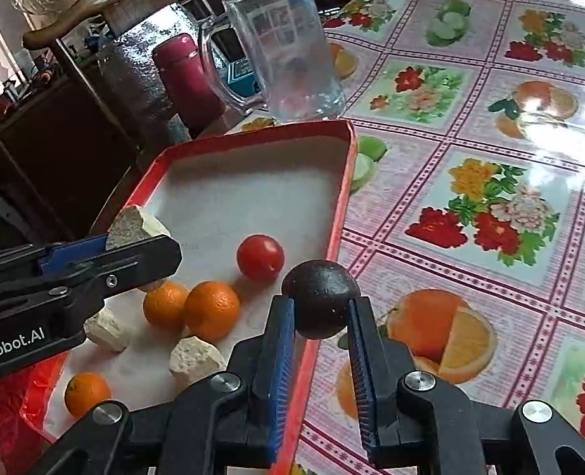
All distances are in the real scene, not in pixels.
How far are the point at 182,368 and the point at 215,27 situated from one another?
0.286 m

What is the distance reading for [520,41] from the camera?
12.81 inches

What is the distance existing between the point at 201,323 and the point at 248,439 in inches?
6.64

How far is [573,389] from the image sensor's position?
14.7 cm

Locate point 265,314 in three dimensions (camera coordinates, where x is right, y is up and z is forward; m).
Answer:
(-0.017, -0.049, 0.247)

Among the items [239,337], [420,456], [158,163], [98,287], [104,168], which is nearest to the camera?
[420,456]

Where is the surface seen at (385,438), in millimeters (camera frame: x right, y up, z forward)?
(17, -39, 67)

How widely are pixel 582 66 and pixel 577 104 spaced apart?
0.060 meters

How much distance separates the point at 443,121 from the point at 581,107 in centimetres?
13.3

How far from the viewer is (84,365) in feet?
0.870

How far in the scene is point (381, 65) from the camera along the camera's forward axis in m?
0.403

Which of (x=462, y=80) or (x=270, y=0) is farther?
(x=462, y=80)

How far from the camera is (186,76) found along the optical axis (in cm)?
48.5

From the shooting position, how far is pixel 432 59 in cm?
37.2

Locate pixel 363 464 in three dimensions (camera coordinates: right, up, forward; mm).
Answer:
(33, -112, 166)

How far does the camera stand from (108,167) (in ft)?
3.755

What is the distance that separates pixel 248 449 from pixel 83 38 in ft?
4.720

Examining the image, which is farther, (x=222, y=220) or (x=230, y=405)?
(x=222, y=220)

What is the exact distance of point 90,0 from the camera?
59.4 centimetres

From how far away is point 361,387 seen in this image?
8.3 cm

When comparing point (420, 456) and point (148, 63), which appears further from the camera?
point (148, 63)

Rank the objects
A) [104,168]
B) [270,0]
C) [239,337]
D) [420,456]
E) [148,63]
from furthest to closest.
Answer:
[104,168] > [148,63] > [270,0] > [239,337] > [420,456]

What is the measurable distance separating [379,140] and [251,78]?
20.6cm
